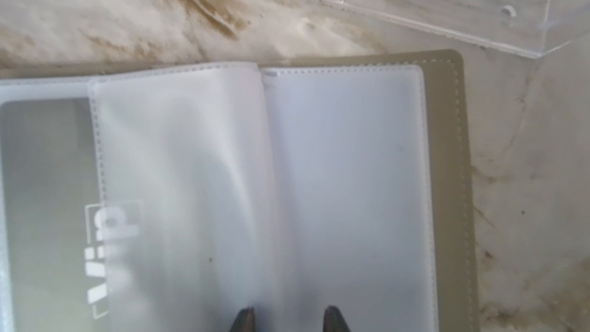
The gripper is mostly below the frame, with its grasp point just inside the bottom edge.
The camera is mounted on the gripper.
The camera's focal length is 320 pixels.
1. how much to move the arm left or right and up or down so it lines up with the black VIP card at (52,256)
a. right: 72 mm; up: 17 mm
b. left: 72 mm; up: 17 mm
b. left: 72 mm; up: 17 mm
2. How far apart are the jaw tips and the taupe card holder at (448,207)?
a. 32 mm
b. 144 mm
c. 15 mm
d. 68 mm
d. 68 mm
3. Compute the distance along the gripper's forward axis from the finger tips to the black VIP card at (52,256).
9 mm
